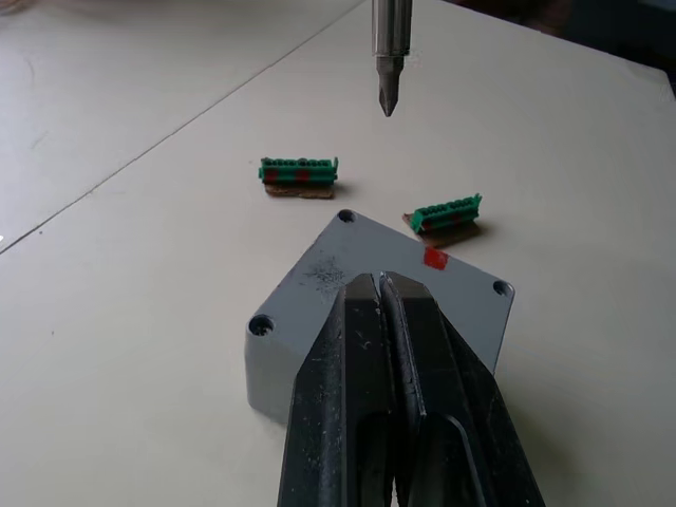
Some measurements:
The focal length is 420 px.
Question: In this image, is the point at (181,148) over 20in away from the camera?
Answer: No.

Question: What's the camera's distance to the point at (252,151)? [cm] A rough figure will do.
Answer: 28cm.

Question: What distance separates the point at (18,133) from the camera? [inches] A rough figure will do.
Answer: About 10in from the camera.

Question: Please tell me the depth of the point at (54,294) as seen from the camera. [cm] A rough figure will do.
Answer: The depth is 19cm.

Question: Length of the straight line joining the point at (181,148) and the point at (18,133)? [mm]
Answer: About 100mm apart.

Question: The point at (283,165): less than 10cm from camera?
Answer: No.

